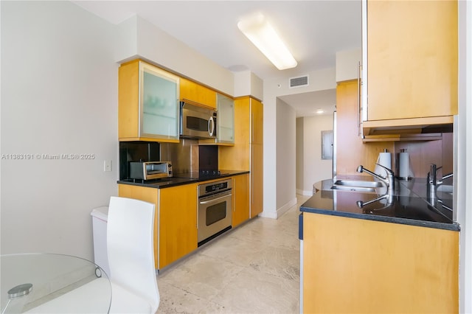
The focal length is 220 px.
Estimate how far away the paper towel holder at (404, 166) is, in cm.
262.5
